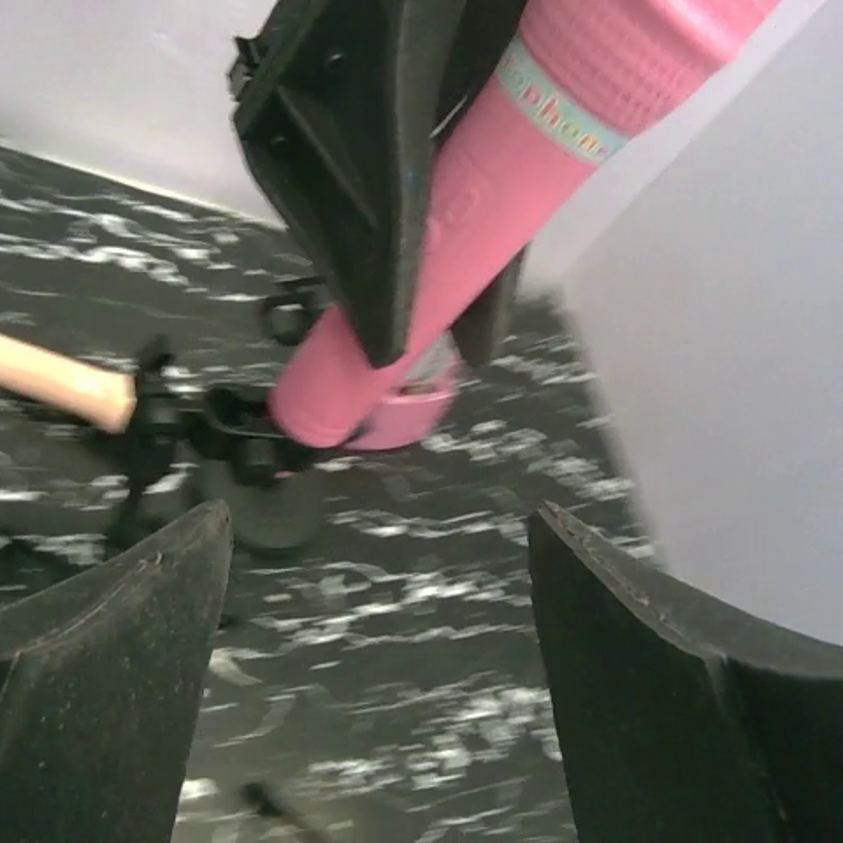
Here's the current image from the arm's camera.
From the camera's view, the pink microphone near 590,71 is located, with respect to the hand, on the right.
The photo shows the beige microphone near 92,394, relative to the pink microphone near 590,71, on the left.
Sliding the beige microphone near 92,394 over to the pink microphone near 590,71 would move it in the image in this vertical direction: up.
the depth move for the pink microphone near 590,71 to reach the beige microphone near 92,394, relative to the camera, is farther
